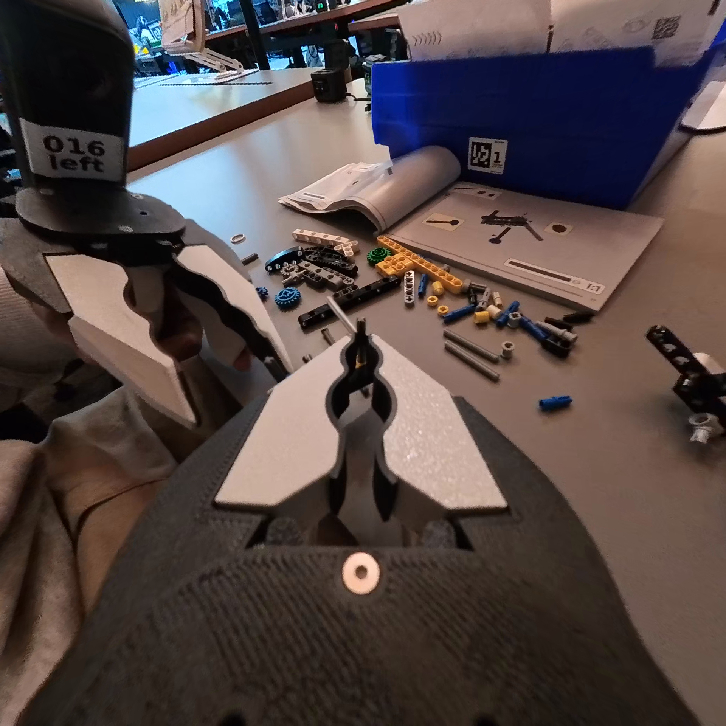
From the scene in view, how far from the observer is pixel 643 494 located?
131mm

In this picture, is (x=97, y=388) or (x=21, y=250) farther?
(x=97, y=388)

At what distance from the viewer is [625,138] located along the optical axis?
22.7 centimetres

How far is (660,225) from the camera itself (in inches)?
9.16

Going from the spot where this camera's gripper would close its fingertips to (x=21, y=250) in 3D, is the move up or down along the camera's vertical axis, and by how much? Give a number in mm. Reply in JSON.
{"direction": "up", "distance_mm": 34}

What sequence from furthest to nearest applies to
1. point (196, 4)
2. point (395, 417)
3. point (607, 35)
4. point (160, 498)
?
1. point (196, 4)
2. point (607, 35)
3. point (395, 417)
4. point (160, 498)

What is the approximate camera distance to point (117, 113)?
0.151 m

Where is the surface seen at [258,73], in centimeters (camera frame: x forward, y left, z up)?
(103.2, 35.4, 98.2)

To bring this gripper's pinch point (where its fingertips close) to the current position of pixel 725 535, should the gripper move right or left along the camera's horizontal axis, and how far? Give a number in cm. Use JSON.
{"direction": "right", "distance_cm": 14.0}

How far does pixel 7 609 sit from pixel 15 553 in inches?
0.92

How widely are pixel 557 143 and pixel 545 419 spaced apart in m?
0.246

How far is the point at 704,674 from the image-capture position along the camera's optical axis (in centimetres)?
9.8

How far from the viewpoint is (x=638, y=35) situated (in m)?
0.193

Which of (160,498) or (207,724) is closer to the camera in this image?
(207,724)

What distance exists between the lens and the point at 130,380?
0.392ft

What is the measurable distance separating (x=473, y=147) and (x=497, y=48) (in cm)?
7.2

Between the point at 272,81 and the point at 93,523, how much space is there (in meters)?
1.119

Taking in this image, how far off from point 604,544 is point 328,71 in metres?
0.912

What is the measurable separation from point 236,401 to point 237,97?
0.925m

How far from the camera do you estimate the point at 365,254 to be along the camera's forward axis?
28.4cm

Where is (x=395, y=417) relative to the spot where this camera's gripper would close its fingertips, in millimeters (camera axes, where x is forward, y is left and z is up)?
(-66, -9, -30)

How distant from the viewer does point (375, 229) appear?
30.8 centimetres

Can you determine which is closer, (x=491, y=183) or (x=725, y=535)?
(x=725, y=535)

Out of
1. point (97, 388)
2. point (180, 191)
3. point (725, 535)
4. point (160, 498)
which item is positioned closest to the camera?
point (160, 498)

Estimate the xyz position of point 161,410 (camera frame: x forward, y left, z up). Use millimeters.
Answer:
(121, 80, -19)

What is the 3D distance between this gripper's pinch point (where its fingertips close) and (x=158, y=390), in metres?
0.090

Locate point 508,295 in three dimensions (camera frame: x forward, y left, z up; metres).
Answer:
(0.220, -0.105, 0.049)
